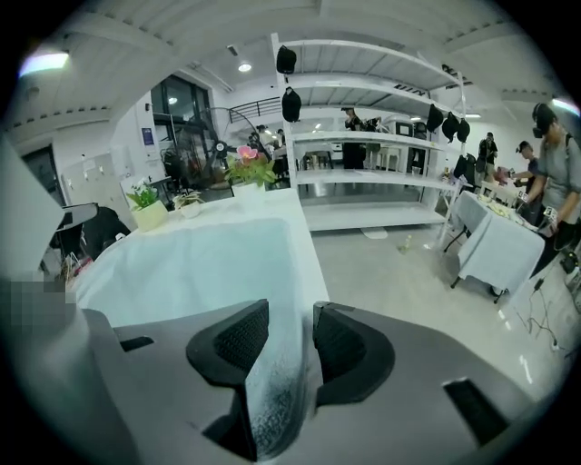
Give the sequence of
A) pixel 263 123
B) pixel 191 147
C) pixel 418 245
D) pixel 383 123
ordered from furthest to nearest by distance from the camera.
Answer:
pixel 263 123
pixel 191 147
pixel 418 245
pixel 383 123

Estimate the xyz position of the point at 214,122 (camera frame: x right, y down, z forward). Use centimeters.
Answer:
(-332.9, -494.5, 447.9)

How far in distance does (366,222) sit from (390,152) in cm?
330.3

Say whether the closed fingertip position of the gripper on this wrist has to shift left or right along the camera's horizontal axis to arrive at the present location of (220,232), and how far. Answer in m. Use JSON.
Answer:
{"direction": "left", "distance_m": 0.137}

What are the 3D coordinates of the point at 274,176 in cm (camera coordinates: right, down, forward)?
(-4.2, -14.7, 32.4)

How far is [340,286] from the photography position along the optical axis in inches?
37.48

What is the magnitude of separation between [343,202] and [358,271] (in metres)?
1.090

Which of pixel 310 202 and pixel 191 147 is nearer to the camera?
pixel 310 202

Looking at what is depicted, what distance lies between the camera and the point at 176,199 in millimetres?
325

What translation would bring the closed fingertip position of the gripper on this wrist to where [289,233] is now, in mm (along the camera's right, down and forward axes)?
(3, -56, 124)

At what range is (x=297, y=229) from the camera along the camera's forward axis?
23.9cm

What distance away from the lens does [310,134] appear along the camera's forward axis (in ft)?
3.044

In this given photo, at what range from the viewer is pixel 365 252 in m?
1.201

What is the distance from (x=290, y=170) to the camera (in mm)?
1080

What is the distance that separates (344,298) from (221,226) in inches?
35.96

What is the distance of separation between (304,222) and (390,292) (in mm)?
1004

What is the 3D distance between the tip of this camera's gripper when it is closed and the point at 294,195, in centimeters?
35.0

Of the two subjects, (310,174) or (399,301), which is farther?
(310,174)

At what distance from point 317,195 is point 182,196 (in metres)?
1.914

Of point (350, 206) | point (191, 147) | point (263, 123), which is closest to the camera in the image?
point (350, 206)

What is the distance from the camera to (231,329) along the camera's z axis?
0.204 feet

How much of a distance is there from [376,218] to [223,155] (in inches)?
66.14

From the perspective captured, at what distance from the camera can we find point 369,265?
1.066m

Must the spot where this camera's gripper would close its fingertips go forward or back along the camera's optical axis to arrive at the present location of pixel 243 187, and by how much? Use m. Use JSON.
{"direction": "forward", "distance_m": 0.194}

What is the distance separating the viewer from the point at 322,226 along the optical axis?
1400 mm

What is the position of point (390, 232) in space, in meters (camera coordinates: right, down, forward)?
(1.155, -0.033, 1.389)

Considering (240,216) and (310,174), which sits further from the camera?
(310,174)
